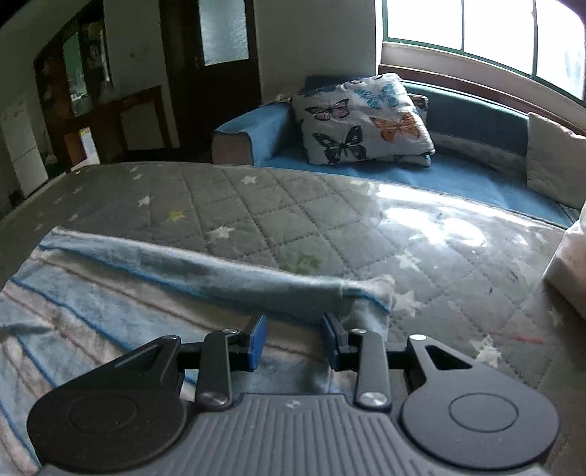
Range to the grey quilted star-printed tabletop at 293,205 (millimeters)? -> 280
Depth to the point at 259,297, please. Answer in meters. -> 0.178
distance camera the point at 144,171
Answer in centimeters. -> 40.6
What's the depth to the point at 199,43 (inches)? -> 66.5
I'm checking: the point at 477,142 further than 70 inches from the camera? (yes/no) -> No.
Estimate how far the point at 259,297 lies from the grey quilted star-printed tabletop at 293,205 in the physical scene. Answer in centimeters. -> 13.2
